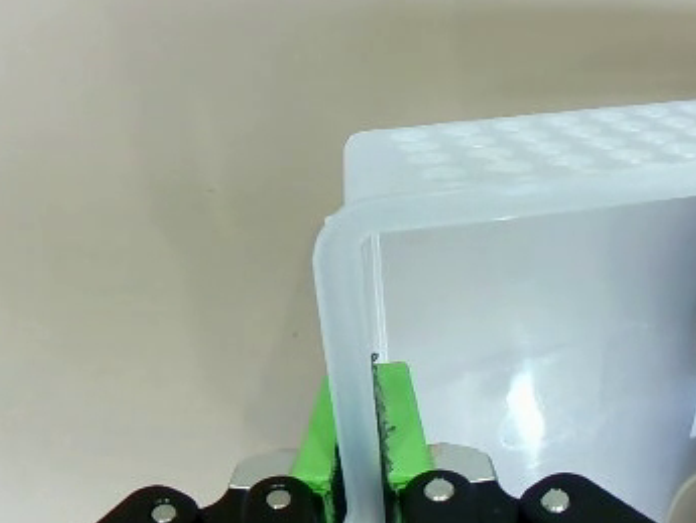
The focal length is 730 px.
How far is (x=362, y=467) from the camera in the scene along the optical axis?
12.0cm

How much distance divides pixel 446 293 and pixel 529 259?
0.026 m

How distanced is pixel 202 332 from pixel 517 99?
124 millimetres

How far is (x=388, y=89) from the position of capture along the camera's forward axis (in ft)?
0.652

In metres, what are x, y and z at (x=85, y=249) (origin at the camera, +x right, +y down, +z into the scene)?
(-0.084, -0.003, 0.225)

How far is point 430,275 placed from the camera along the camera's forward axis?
210mm

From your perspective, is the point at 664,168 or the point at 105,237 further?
the point at 105,237

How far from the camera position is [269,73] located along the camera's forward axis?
0.198 metres

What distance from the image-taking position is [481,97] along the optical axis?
0.199 m

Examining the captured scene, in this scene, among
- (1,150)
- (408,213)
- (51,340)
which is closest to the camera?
(408,213)

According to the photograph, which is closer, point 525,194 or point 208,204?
point 525,194

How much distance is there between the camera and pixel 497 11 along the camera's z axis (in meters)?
0.188

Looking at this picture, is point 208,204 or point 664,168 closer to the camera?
point 664,168

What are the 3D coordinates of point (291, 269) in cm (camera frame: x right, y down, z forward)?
(-1.7, 0.3, 22.4)

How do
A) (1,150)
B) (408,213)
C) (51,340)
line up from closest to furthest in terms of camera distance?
1. (408,213)
2. (1,150)
3. (51,340)

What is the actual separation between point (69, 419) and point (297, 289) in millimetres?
109

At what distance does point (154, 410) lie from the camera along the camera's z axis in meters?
0.253

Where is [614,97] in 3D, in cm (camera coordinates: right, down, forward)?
(7.6, -4.6, 19.6)

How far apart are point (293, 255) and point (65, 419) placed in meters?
0.117

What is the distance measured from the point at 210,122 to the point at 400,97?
0.180ft

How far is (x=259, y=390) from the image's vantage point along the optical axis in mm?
247

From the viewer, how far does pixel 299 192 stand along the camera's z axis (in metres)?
0.214
